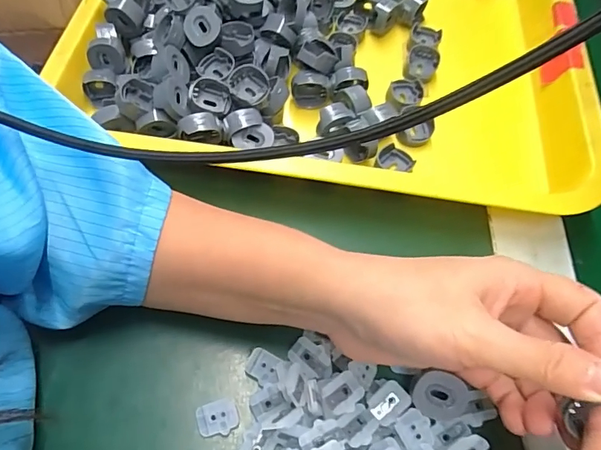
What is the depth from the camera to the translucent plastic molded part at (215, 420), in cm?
24.3
